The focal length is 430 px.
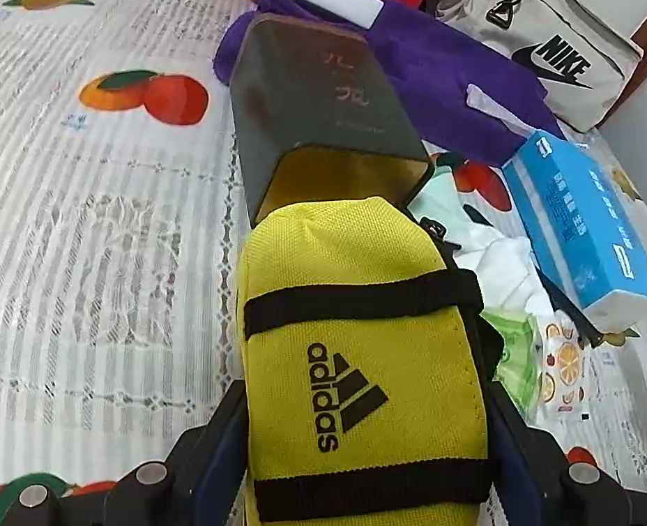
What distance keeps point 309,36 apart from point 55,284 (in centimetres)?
18.5

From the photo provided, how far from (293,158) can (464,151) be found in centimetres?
21.0

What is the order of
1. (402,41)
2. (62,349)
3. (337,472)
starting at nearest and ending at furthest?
(337,472), (62,349), (402,41)

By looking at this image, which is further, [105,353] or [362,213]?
[105,353]

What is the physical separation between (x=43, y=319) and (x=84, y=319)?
0.061 ft

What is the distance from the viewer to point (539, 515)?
0.061m

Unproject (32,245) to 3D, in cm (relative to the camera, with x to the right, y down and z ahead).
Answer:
(-13.3, -0.9, 16.2)

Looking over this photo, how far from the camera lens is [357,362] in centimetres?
10.0

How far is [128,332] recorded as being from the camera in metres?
0.160

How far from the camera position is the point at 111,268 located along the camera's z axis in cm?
17.3

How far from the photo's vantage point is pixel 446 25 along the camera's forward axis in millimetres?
436

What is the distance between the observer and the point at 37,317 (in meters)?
0.146

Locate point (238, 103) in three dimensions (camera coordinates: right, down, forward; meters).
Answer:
(-0.051, -0.093, 0.236)

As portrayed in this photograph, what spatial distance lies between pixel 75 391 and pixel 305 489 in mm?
103

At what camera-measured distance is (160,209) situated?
0.654 ft

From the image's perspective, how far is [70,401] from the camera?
0.445 feet

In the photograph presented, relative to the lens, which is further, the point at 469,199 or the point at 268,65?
the point at 469,199

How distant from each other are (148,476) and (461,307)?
85mm

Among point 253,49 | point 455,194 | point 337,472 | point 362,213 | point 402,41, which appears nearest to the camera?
point 337,472

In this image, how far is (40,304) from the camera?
14.9 cm

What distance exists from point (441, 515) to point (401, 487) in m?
0.013

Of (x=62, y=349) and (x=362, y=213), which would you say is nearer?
(x=362, y=213)

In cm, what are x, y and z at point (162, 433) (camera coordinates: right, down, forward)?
(-6.2, 6.3, 14.4)
